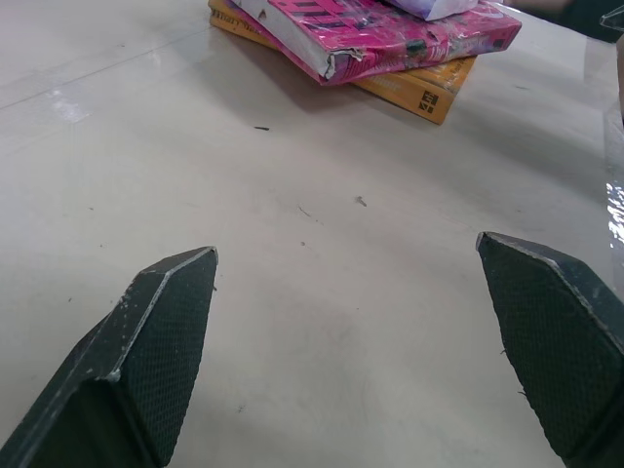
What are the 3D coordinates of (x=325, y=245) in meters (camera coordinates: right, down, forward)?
(0.006, 0.005, 0.189)

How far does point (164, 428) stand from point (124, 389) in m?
0.015

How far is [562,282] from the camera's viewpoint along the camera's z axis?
68 mm

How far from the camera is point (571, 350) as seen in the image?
65 millimetres

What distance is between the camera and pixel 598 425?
60 millimetres

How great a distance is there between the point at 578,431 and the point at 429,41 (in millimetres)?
299

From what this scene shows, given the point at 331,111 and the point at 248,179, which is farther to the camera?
the point at 331,111

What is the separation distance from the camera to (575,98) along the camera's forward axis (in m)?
0.408

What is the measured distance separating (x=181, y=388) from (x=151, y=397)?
12 mm

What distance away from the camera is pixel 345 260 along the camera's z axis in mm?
185

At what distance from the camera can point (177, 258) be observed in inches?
3.47

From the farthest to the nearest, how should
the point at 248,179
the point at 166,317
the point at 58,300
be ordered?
1. the point at 248,179
2. the point at 58,300
3. the point at 166,317

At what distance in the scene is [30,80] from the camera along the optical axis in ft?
0.822

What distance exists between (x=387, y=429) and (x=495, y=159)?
23.0 centimetres

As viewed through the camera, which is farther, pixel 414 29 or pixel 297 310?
pixel 414 29

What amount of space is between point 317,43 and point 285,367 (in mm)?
209

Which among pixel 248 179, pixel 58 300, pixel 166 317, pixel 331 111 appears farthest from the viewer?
pixel 331 111

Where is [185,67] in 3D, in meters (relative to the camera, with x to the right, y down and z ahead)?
(-0.099, -0.130, 0.296)

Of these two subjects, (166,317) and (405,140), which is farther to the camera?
(405,140)

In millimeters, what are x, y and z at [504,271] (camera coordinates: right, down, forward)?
(44, 8, 88)

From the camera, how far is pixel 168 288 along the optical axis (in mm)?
71

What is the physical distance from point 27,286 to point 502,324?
0.164m

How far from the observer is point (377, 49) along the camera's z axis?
267 mm
